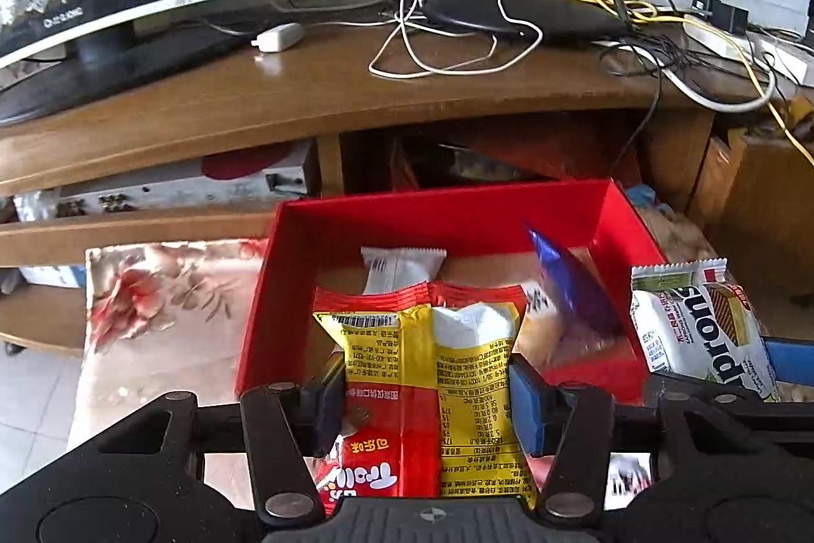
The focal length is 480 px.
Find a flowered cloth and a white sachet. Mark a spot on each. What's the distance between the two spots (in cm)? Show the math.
Flowered cloth: pixel (149, 296), depth ≈ 37.7 cm
White sachet: pixel (403, 265), depth ≈ 36.6 cm
Offset across the image ≈ 23.8 cm
Depth offset = 37.7 − 36.6 = 1.1 cm
Distance = √(offset across the image² + depth offset²) = √(23.8² + 1.1²) = 23.8 cm
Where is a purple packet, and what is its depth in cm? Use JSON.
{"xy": [567, 284], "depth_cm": 31.8}
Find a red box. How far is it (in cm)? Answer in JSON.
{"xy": [435, 214], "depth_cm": 38.6}
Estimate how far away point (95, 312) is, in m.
0.37
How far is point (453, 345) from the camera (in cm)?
14.5
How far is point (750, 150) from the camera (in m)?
0.39
